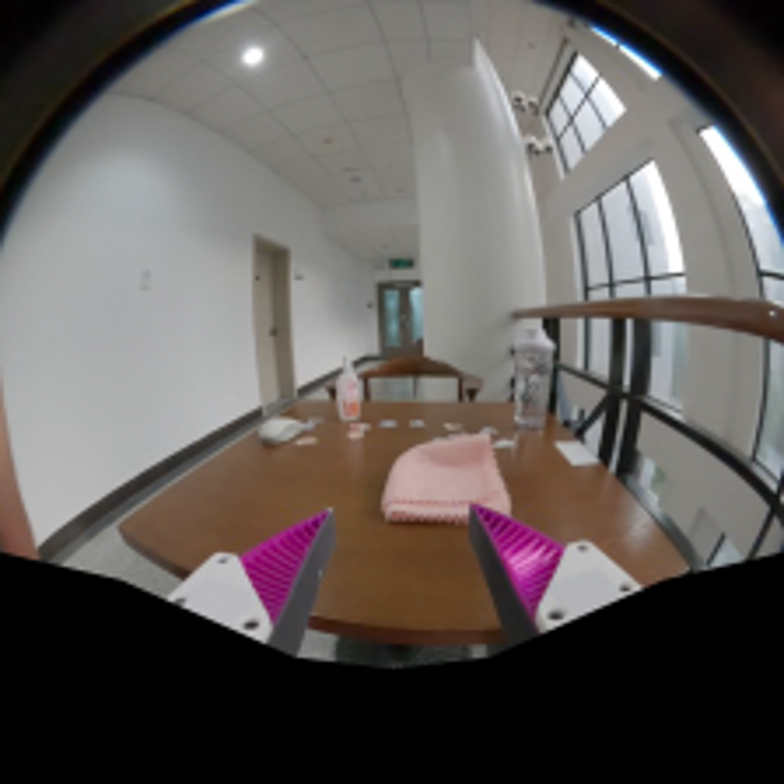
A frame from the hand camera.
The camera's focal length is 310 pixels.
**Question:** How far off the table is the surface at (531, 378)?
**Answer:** It's 4.2 in up.

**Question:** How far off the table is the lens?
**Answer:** It's 8.6 in up.

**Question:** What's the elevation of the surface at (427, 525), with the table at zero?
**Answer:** It's 0.0 in up.

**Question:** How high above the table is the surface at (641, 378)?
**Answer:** It's 4.7 in up.

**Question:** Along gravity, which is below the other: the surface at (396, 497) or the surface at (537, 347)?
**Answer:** The surface at (396, 497) is lower.

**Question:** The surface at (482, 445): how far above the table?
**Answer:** It's 1.9 in up.

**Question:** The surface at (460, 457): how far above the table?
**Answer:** Its height is 1.3 in.

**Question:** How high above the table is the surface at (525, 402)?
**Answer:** Its height is 2.2 in.

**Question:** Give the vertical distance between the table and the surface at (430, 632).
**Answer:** Its height is 0.0 in.

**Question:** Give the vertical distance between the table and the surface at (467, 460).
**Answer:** Its height is 1.1 in.

